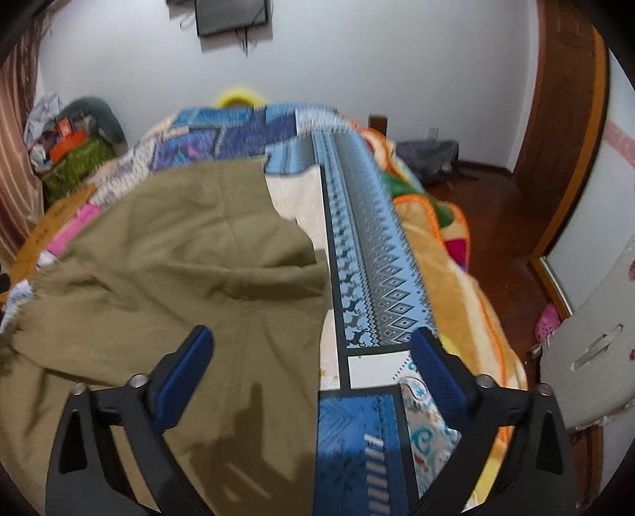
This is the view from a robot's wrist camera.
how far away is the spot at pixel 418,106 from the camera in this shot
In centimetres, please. Roughly 121.8 centimetres from the viewpoint.
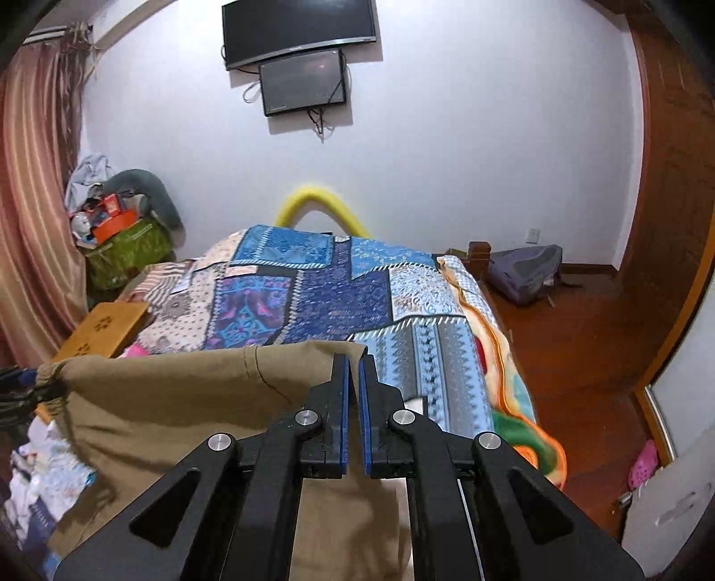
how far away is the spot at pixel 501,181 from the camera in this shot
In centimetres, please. Roughly 118.9 centimetres from the viewpoint.
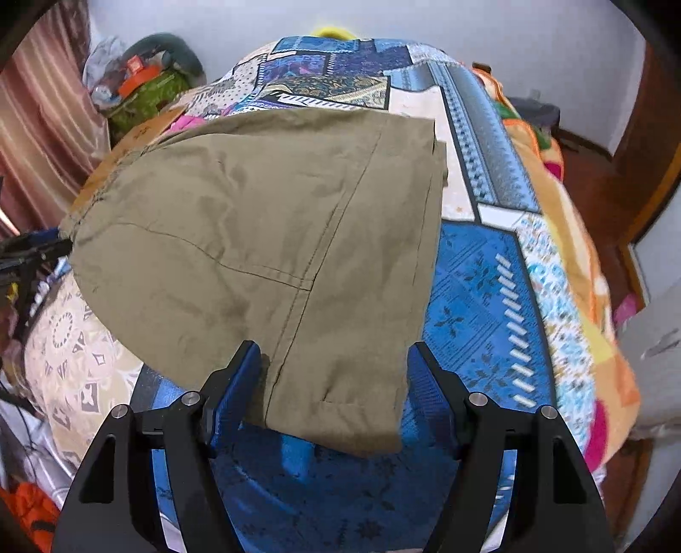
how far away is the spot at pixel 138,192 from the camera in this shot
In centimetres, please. Roughly 17.6 centimetres from the viewpoint.
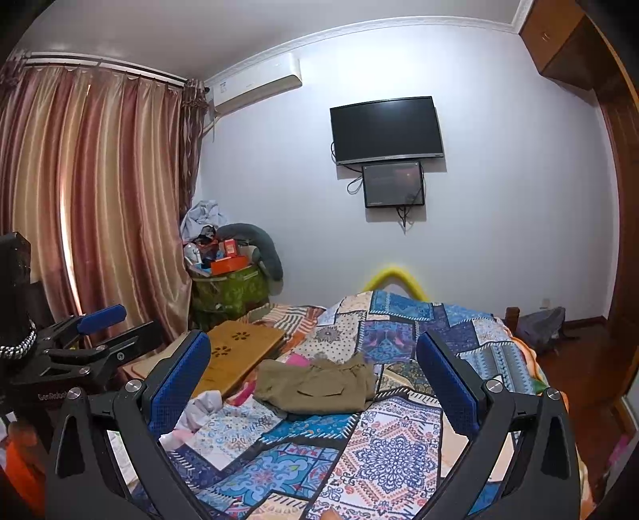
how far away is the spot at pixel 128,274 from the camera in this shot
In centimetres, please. Roughly 130.1 centimetres from the viewpoint.
